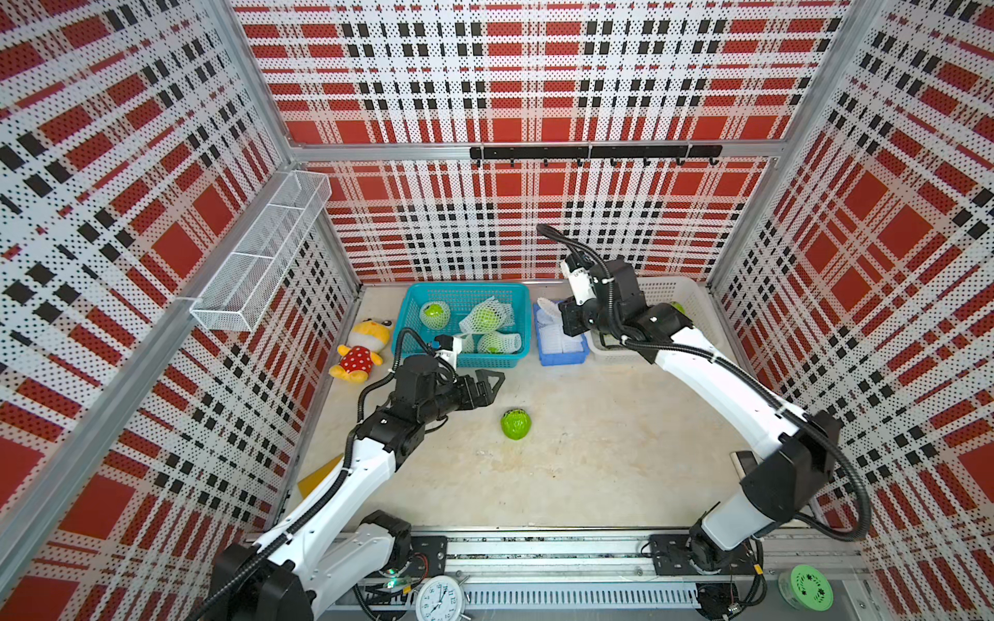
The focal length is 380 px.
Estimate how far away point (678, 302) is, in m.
1.085
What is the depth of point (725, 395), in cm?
47.9
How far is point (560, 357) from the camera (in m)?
1.015
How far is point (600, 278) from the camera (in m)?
0.582
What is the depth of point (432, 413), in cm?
65.1
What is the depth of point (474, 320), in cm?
99.2
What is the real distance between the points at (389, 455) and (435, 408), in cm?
13.0
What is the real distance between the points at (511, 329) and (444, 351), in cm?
42.1
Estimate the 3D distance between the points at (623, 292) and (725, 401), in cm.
20.1
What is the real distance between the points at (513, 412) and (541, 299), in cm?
27.3
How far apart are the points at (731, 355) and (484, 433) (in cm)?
72.3
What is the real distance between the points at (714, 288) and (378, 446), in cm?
113.9
